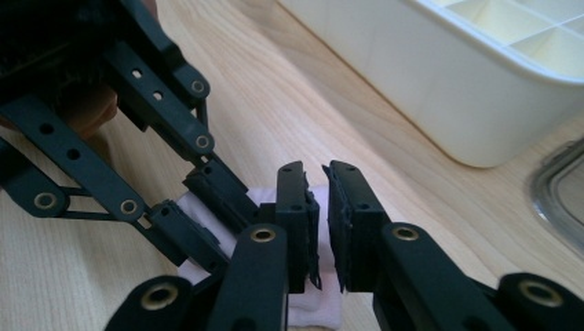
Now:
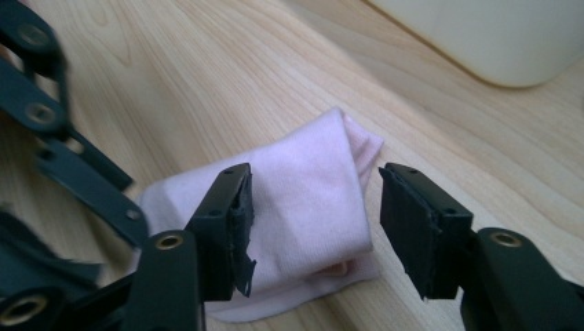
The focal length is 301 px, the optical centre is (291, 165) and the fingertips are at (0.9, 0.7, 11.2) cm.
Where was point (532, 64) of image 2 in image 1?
[487, 152]
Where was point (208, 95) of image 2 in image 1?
[234, 141]
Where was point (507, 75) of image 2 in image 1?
[470, 156]
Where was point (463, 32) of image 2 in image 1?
[439, 120]
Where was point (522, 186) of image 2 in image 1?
[475, 245]
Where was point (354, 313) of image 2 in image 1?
out of view
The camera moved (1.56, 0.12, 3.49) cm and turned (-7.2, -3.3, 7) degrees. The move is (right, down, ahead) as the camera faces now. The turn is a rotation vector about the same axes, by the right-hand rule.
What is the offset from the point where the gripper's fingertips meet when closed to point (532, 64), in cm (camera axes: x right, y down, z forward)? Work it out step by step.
Match in image 1: (487, 152)
Lens distortion: small
Without the rotation = (487, 152) rotated by (7.2, 3.3, -7) degrees = (511, 86)
Shift in y = 86 − 64 = 22 px
Pixels from centre = 86 − 165 = -79 px
Depth = (focal length × move down − pixels from centre × move ahead) ÷ shift = (301 × 0.12 − (-79) × 3.49) ÷ 22 = (36.12 − (-275.71)) ÷ 22 = 311.83 ÷ 22 = 14.2 cm
Right of the camera = (x − centre x) × depth ÷ focal length = (532 − 291) × 14.2 ÷ 301 = 11.4 cm
Down from the camera = (y − centre y) × depth ÷ focal length = (64 − 165) × 14.2 ÷ 301 = -4.8 cm
From the fingertips = (right, down, depth) − fingertips = (11.4, -4.8, 14.2) − (0.9, 0.7, 11.2) = (10.5, -5.5, 3.0) cm
Between the fingers? no
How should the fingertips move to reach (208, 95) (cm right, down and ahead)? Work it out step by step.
Match in image 1: (234, 141)
Lens distortion: small
Without the rotation = (234, 141) rotated by (7.2, 3.3, -7) degrees = (246, 109)
Shift in x = 246 − 208 = 38 px
Pixels from centre = 246 − 291 = -45 px
Depth = (focal length × move right − pixels from centre × move ahead) ÷ shift = (301 × 1.56 − (-45) × 3.49) ÷ 38 = (469.56 − (-157.05)) ÷ 38 = 626.61 ÷ 38 = 16.5 cm
Right of the camera = (x − centre x) × depth ÷ focal length = (208 − 291) × 16.5 ÷ 301 = -4.5 cm
Down from the camera = (y − centre y) × depth ÷ focal length = (95 − 165) × 16.5 ÷ 301 = -3.8 cm
From the fingertips = (right, down, depth) − fingertips = (-4.5, -3.8, 16.5) − (0.9, 0.7, 11.2) = (-5.4, -4.5, 5.3) cm
Between the fingers? no
